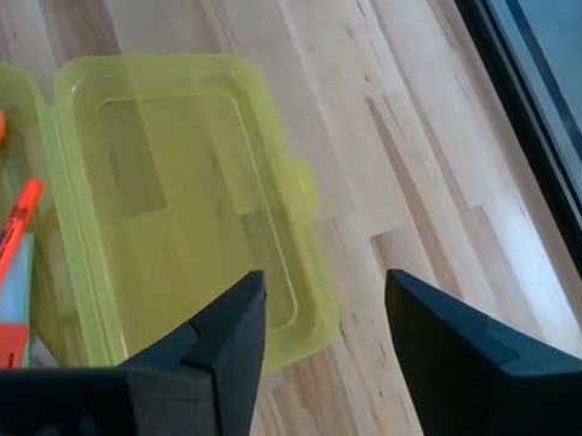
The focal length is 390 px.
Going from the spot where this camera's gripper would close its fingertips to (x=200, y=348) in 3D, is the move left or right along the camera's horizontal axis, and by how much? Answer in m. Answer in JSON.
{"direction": "left", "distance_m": 0.026}

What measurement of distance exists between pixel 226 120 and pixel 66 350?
0.610 ft

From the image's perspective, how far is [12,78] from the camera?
0.234 m

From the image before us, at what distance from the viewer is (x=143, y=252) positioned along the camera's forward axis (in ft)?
0.846

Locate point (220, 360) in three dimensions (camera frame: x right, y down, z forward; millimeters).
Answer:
(-11, 22, 61)

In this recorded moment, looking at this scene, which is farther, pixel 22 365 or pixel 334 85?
pixel 334 85

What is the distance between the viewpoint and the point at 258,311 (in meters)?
0.089

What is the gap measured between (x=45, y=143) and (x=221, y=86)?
0.129 metres

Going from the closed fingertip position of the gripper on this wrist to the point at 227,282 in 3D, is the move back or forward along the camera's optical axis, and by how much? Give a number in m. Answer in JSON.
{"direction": "forward", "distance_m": 0.158}

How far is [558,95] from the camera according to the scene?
174.4cm

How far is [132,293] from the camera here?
250 mm

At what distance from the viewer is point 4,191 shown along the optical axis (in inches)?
9.61

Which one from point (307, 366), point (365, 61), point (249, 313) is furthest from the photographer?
point (365, 61)

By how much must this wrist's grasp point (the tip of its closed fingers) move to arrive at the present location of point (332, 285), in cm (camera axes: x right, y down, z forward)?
(1.9, 3.0, 17.8)

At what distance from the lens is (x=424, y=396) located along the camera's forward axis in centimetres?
8.2

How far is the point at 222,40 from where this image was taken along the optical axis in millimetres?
313

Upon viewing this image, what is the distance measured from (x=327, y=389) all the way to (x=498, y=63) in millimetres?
338

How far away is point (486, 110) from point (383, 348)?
24.5 cm

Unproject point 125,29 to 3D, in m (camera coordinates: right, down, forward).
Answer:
(-0.124, -0.141, 0.293)

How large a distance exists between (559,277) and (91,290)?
14.82 inches

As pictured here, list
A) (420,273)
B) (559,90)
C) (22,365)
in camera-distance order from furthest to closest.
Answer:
1. (559,90)
2. (420,273)
3. (22,365)

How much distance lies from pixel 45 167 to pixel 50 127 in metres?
0.035

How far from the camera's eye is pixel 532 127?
0.360m

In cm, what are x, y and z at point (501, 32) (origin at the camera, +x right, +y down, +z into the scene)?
(20.7, -18.3, 38.1)

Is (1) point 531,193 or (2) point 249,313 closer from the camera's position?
(2) point 249,313

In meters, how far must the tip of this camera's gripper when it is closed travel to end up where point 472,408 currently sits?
0.050

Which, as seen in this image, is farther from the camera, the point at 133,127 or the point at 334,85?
the point at 334,85
